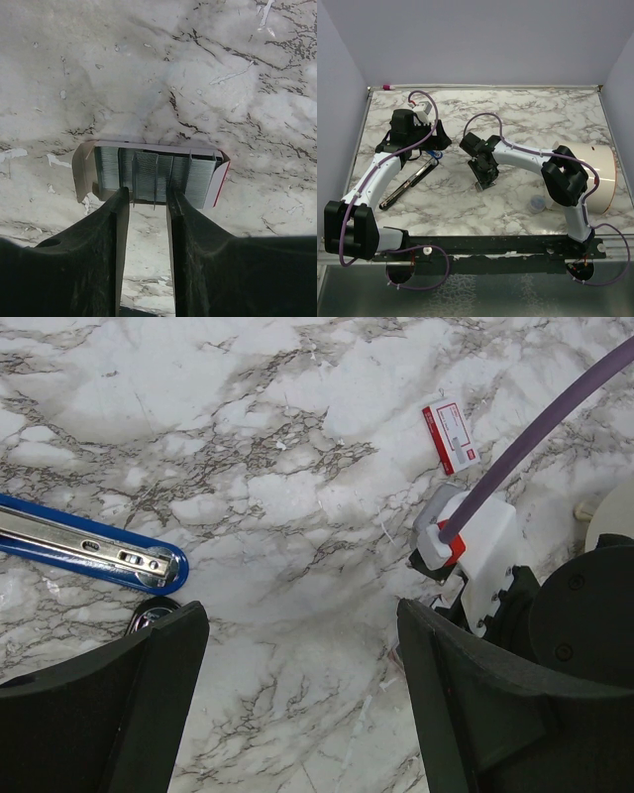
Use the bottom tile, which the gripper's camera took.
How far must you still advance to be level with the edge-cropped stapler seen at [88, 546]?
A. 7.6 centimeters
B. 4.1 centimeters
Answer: A
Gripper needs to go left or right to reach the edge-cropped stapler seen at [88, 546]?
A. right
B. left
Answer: B
